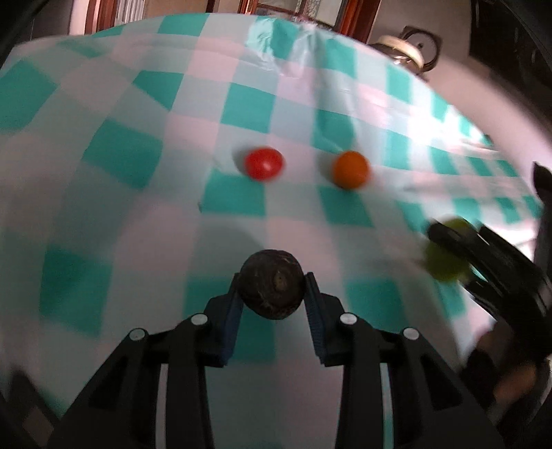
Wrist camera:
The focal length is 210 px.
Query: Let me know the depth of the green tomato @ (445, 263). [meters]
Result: 0.144 meters
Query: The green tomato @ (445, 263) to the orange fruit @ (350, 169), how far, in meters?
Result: 0.134 meters
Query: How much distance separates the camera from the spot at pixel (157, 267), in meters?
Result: 0.123 meters
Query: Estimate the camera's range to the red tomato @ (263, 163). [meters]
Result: 0.187 meters
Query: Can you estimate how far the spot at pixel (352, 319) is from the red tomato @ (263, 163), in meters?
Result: 0.153 meters
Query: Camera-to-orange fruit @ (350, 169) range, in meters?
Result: 0.206 meters
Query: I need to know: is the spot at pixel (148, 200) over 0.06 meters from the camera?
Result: Yes
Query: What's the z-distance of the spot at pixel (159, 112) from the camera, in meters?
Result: 0.156 meters
